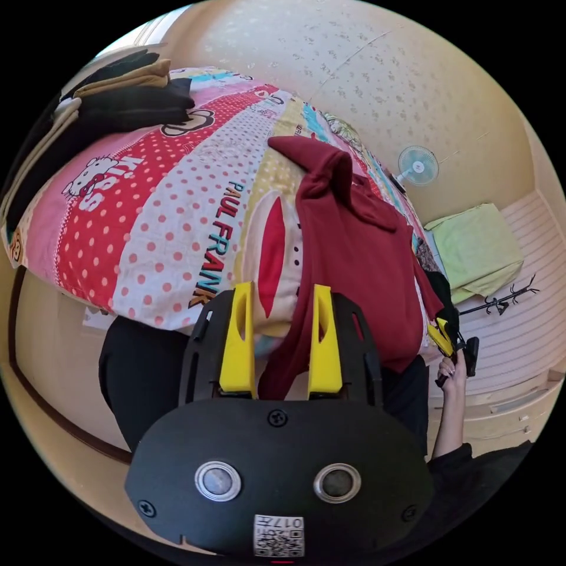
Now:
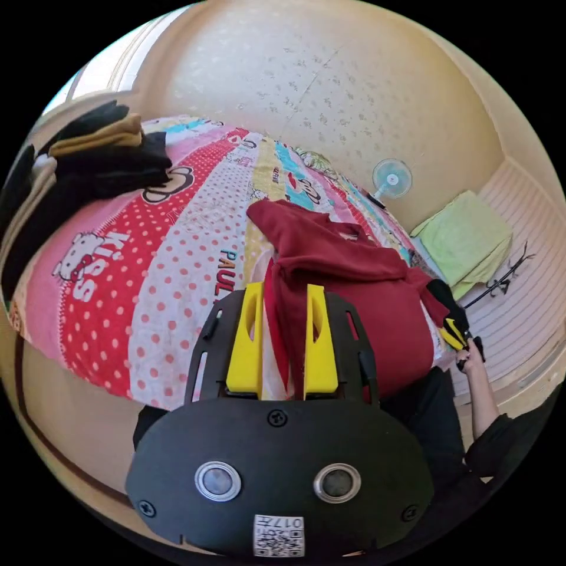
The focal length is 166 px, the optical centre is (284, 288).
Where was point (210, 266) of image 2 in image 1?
[216, 192]
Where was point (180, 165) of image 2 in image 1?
[202, 108]
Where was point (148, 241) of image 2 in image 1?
[161, 165]
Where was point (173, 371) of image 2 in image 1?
[159, 279]
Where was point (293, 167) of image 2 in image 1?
[318, 129]
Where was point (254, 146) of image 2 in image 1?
[281, 103]
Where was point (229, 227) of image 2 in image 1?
[242, 164]
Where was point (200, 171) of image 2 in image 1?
[221, 115]
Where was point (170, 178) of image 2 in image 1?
[190, 118]
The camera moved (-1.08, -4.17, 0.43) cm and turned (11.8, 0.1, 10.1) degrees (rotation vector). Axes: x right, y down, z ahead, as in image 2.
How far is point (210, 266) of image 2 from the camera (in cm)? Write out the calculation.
Same point in image 1: (216, 192)
Lens distortion: too large to triangulate
Depth by eye ≈ 21.2 cm
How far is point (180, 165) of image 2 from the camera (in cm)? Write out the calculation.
Same point in image 1: (202, 108)
Lens distortion: too large to triangulate
Depth by eye ≈ 36.2 cm
